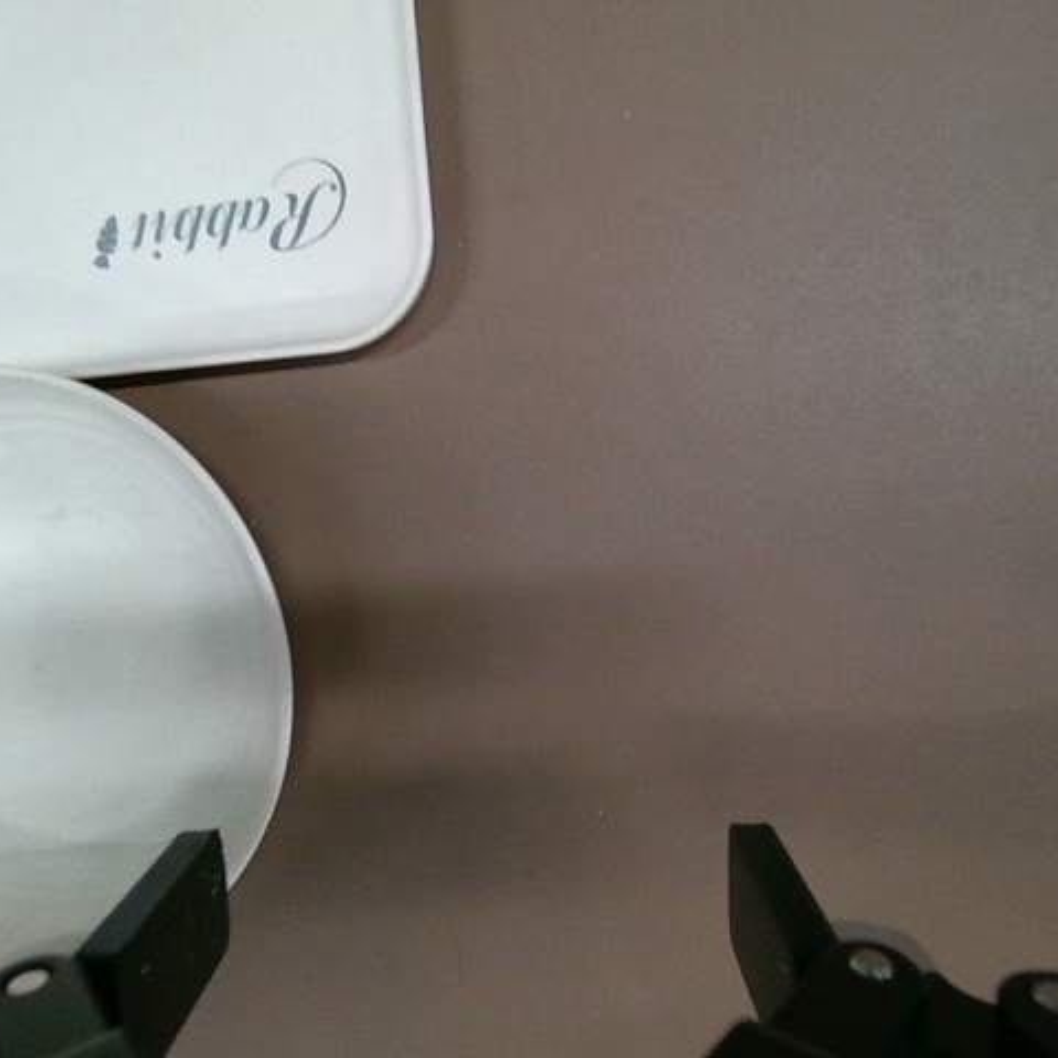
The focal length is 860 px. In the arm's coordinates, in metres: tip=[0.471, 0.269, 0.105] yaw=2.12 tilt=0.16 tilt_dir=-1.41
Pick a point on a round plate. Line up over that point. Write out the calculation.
Round plate: at (60, 684)
Spot straight below the gripper: (547, 702)
Offset right in the picture ≈ -0.168 m
Offset up in the picture ≈ 0.003 m
Picture right, in the arm's axes = (cos(yaw), sin(yaw)) = (cos(2.12), sin(2.12)) = (-0.522, 0.853)
Picture up, in the arm's axes = (-sin(yaw), cos(yaw)) = (-0.853, -0.522)
Move = offset right · picture right + offset up · picture up = -0.168 · (-0.522, 0.853) + 0.003 · (-0.853, -0.522) = (0.085, -0.145) m
New position = tip + move = (0.471, 0.269) + (0.085, -0.145) = (0.556, 0.124) m
Length of the move = √(0.085² + (-0.145)²) = 0.168 m
Already lined up (within 0.02 m)? 0.168 ≥ 0.02, so no
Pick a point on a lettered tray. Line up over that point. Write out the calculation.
Lettered tray: at (84, 188)
Spot straight below the gripper: (547, 702)
Offset right in the picture ≈ -0.150 m
Offset up in the picture ≈ 0.168 m
Picture right, in the arm's axes = (cos(yaw), sin(yaw)) = (cos(2.12), sin(2.12)) = (-0.522, 0.853)
Picture up, in the arm's axes = (-sin(yaw), cos(yaw)) = (-0.853, -0.522)
Move = offset right · picture right + offset up · picture up = -0.150 · (-0.522, 0.853) + 0.168 · (-0.853, -0.522) = (-0.065, -0.216) m
New position = tip + move = (0.471, 0.269) + (-0.065, -0.216) = (0.406, 0.053) m
Length of the move = √((-0.065)² + (-0.216)²) = 0.226 m
Already lined up (within 0.02 m)? 0.226 ≥ 0.02, so no
